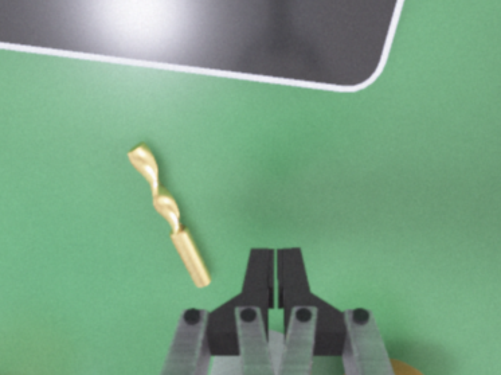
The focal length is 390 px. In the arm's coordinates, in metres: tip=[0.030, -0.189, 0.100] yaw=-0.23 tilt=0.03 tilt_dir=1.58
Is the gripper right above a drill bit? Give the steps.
Drill bit: at (171, 213)
Spot straight below the gripper: (276, 208)
Gap right in the picture ≈ -0.040 m
Gap up in the picture ≈ 0.002 m
Picture right, in the arm's axes = (cos(yaw), sin(yaw)) = (cos(-0.23), sin(-0.23)) = (0.974, -0.228)
Picture up, in the arm's axes = (-sin(yaw), cos(yaw)) = (0.228, 0.974)
Move = gap right · picture right + gap up · picture up = -0.040 · (0.974, -0.228) + 0.002 · (0.228, 0.974) = (-0.039, 0.011) m
Goal = tip + move = (0.030, -0.189) + (-0.039, 0.011) = (-0.009, -0.178) m
Distance to move = √((-0.039)² + 0.011²) = 0.041 m
Lined up (within 0.02 m)? 0.041 ≥ 0.02, so no
